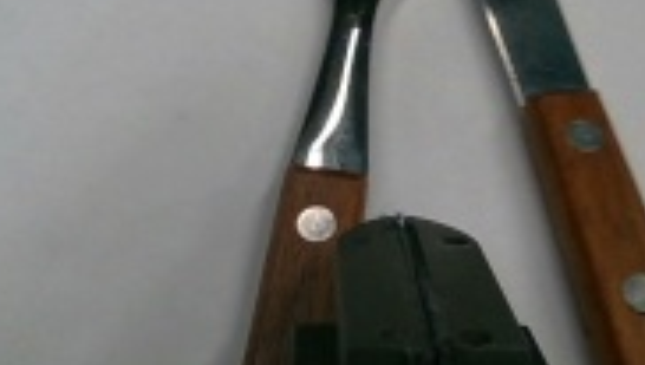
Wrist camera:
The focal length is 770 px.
The camera is separated from pixel (529,104) by 126 mm.
A straight line from pixel (444,58) to pixel (409,83) would be 9 mm long.
Looking through the camera, pixel (444,58) is about 138 mm away.
